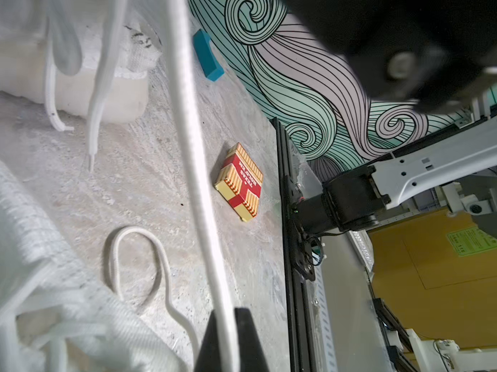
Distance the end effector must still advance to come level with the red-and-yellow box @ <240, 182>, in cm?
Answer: The approach depth from the fingertips to the red-and-yellow box @ <240, 182> is about 22.2 centimeters.
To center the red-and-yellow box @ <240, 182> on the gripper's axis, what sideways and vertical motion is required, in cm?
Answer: The alignment correction needed for the red-and-yellow box @ <240, 182> in the gripper's frame is 1.4 centimeters to the right and 5.3 centimeters down.
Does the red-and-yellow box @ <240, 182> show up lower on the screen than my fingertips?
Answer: No.
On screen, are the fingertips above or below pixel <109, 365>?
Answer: The fingertips appear above pixel <109, 365> in the camera image.
